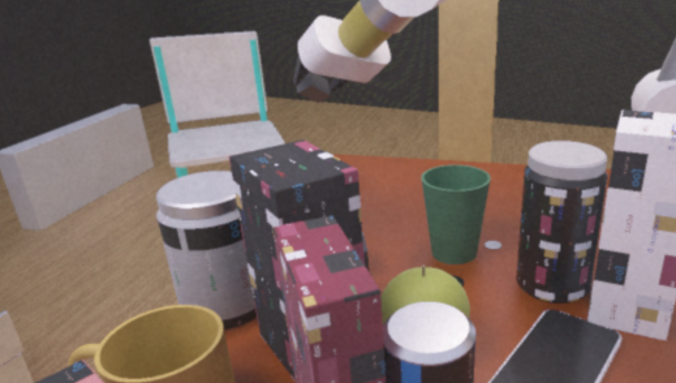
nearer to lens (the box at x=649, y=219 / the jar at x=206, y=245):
the box
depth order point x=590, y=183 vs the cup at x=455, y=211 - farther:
the cup at x=455, y=211
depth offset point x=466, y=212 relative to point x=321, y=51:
-13.9 cm
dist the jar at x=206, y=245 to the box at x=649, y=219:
37.7 cm
